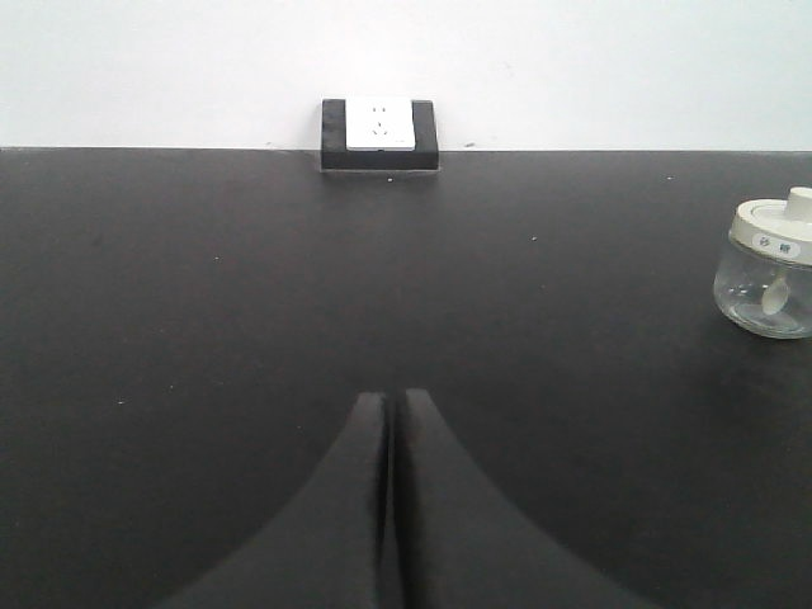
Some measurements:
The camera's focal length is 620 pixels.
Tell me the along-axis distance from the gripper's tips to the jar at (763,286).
287mm
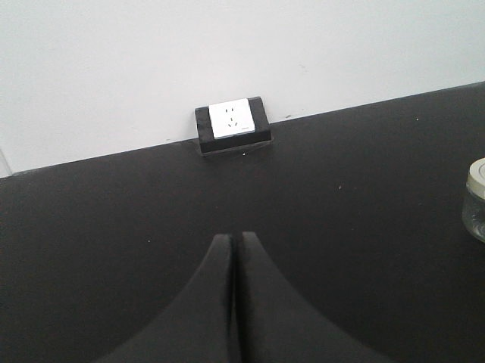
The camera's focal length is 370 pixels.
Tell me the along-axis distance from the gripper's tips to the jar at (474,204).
255mm
